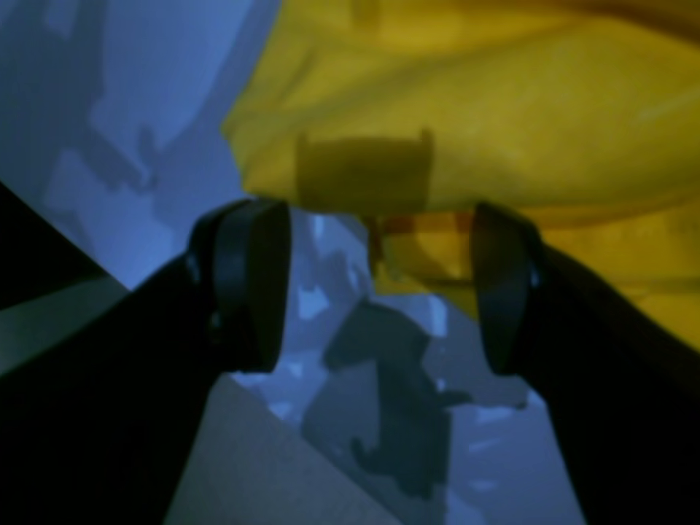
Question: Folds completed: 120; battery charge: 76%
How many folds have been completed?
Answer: 120 folds

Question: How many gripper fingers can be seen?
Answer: Two gripper fingers can be seen.

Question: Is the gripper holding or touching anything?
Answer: The gripper's fingers are open with nothing gripped between them, though they are close to the yellow cloth and may be touching it.

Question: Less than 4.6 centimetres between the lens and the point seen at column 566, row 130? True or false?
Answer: false

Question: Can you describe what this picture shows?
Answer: Two dark gripper fingers reach in from the bottom corners toward a folded yellow cloth on a pale surface, with shadows falling across the scene.

